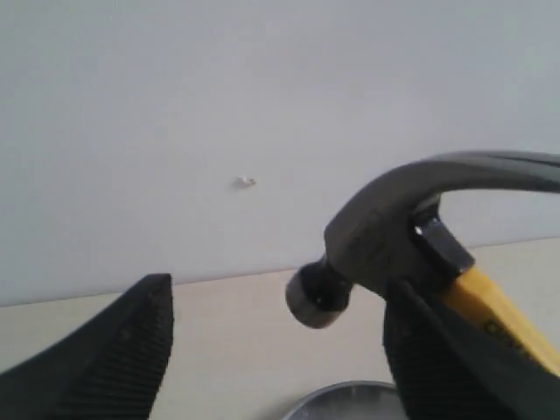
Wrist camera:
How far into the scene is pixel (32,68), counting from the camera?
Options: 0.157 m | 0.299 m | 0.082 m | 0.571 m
0.299 m
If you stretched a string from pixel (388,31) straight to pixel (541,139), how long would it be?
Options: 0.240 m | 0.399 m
0.240 m
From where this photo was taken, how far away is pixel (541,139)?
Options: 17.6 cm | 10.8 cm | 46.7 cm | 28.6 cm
46.7 cm
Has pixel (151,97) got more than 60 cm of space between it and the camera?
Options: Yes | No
No
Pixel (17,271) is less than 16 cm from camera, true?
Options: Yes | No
No
